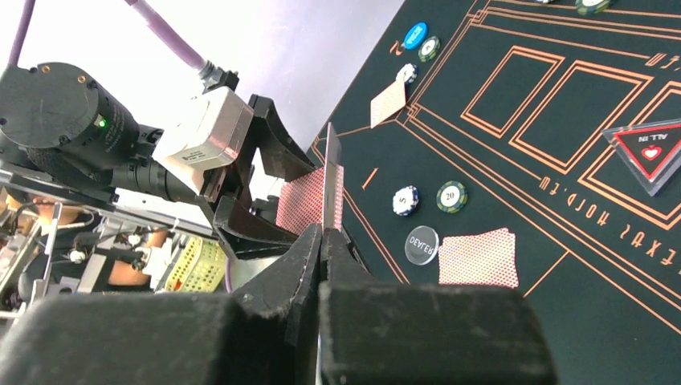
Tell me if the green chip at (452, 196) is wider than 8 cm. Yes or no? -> No
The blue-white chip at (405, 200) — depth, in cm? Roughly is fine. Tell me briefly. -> The depth of the blue-white chip at (405, 200) is 48 cm.
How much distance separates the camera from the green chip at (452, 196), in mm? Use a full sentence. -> Measured from the camera, the green chip at (452, 196) is 423 mm away.
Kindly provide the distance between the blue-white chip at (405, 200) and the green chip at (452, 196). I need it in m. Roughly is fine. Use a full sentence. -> The blue-white chip at (405, 200) and the green chip at (452, 196) sit about 0.07 m from each other.
